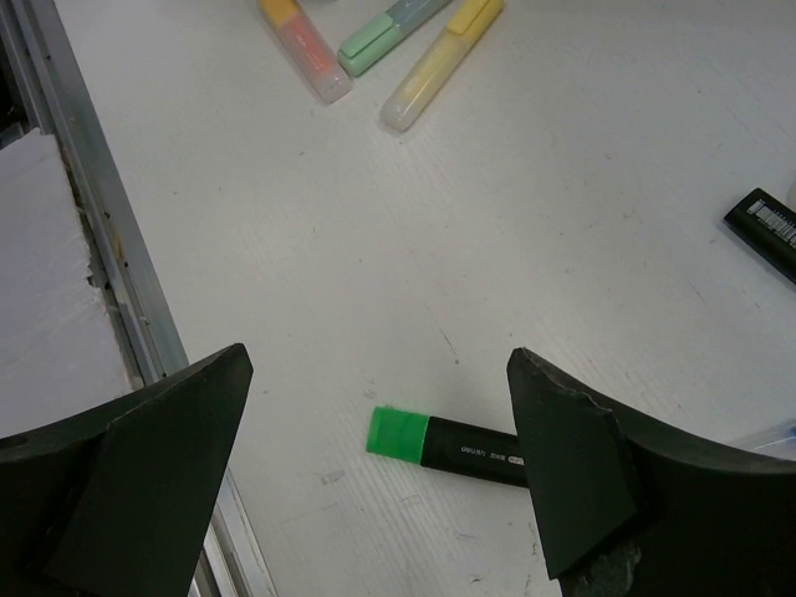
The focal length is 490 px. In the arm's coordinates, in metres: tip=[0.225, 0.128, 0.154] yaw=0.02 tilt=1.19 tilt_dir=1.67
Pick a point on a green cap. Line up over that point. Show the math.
Green cap: pixel (396, 435)
Where the gripper would land: (435, 403)
Gap right in the image: about -0.020 m
Gap up in the image: about -0.019 m
Image right, in the arm's axes = (cos(yaw), sin(yaw)) = (cos(0.02), sin(0.02)) = (1.000, 0.020)
Image up, in the arm's axes = (-sin(yaw), cos(yaw)) = (-0.020, 1.000)
Move = gap right * image right + gap up * image up = -0.020 * (1.000, 0.020) + (-0.019) * (-0.020, 1.000) = (-0.020, -0.019) m
Goal = tip + move = (0.225, 0.128) + (-0.020, -0.019) = (0.205, 0.109) m
Length of the move = sqrt((-0.020)^2 + (-0.019)^2) = 0.028 m
Already lined up (within 0.02 m)? 0.028 >= 0.02, so no
